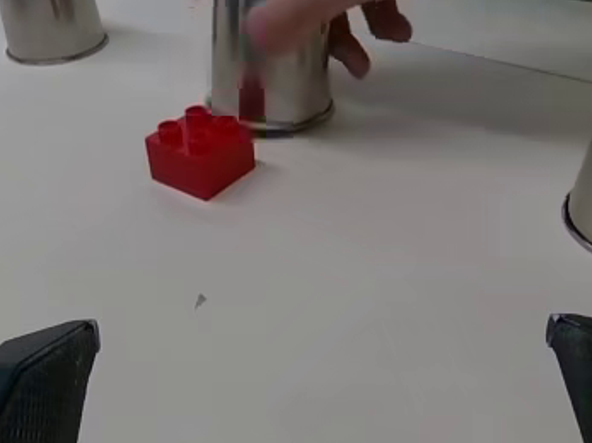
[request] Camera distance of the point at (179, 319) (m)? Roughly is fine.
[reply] 0.22 m
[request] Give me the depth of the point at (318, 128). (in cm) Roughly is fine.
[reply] 32 cm
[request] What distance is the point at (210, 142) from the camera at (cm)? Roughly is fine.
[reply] 27 cm
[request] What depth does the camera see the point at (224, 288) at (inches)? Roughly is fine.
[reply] 9 in
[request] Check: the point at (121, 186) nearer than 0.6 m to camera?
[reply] yes
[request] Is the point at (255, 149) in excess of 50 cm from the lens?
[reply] no
